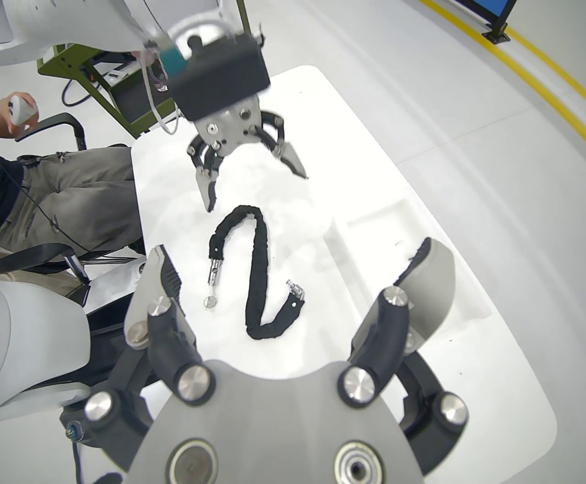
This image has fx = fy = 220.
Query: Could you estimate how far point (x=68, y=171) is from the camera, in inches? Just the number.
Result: 27.3
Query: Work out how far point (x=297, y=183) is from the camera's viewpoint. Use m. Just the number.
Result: 0.502
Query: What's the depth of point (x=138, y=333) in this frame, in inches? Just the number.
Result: 3.2
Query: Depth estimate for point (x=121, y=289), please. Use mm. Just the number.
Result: 761
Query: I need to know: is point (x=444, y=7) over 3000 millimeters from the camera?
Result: no
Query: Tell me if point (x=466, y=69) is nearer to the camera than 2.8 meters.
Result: yes
